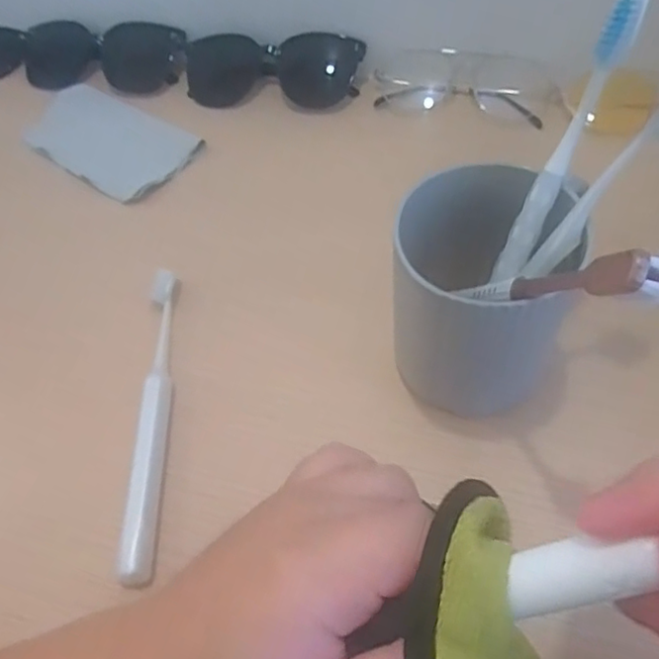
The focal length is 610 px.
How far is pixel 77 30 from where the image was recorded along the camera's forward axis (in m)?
0.488

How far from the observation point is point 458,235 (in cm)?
28.2

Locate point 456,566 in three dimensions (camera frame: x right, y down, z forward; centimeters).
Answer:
(3.4, 6.4, 16.4)

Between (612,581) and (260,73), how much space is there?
0.434 meters

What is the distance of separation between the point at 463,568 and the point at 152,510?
7.30 inches

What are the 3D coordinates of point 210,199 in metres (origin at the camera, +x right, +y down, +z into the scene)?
(-0.084, -0.091, 0.428)

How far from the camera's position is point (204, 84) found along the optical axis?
0.473 metres

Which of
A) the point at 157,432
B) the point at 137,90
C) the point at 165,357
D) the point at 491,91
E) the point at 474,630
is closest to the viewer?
the point at 474,630

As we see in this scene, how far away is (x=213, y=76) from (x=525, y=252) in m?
0.308

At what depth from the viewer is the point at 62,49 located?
49.1 cm

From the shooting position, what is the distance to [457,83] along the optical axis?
0.450m

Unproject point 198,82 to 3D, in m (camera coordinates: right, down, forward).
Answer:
(-0.102, -0.193, 0.476)

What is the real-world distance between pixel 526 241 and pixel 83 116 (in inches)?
14.29

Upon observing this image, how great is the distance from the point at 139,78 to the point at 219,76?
0.235 ft

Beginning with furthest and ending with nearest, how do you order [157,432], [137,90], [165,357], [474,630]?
[137,90] > [165,357] > [157,432] > [474,630]

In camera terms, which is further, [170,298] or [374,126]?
[374,126]

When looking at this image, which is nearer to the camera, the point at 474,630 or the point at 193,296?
the point at 474,630

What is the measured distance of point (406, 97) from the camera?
45.4 cm

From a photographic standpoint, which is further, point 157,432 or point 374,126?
point 374,126

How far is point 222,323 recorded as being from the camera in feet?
1.254

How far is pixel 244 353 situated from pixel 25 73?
1.071 feet

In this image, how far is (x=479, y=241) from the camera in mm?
284

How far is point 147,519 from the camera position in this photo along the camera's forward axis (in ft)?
0.969
